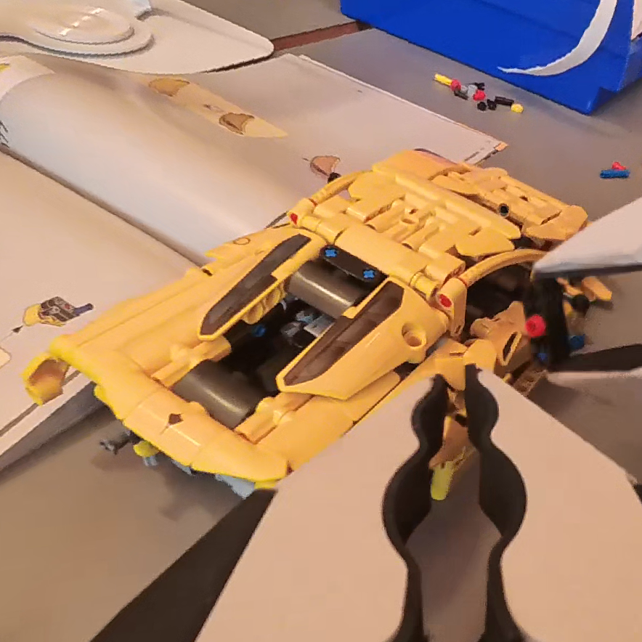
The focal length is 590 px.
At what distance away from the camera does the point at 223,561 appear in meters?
0.082

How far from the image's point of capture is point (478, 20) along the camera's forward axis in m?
0.533

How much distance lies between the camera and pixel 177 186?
305 millimetres

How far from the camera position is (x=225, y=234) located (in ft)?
0.934

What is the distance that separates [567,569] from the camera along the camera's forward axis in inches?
2.73

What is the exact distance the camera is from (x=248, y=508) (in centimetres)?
9.2

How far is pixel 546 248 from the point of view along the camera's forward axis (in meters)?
0.277
